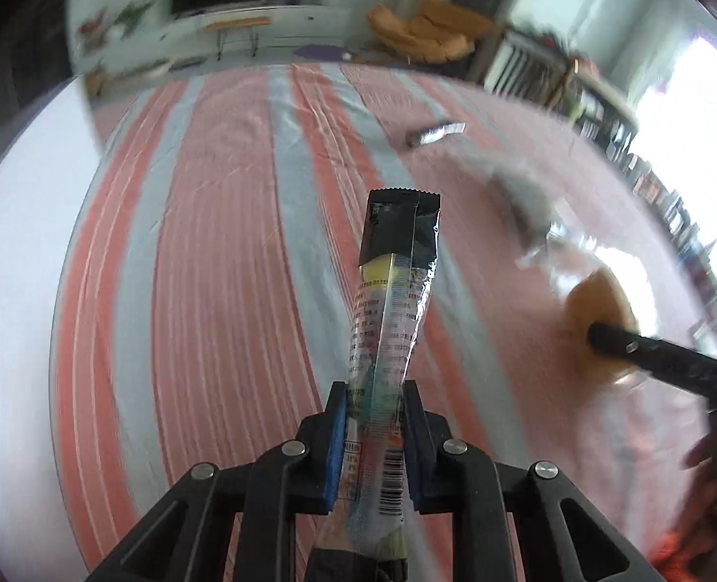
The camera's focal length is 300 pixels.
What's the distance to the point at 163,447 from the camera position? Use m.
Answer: I'd estimate 0.114 meters.
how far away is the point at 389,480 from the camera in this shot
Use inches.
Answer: The camera is 3.4 inches from the point at 389,480.
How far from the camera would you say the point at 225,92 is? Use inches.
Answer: About 11.5 inches.
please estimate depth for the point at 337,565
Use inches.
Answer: Roughly 2.5 inches from the viewpoint.
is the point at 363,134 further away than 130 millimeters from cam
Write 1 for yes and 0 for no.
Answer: 1
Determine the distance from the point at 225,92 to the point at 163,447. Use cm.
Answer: About 38.1 centimeters.
